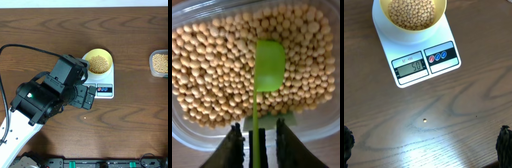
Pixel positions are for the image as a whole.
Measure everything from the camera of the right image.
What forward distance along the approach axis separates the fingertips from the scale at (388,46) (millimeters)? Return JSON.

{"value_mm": 248}

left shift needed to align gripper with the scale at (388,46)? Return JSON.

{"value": true}

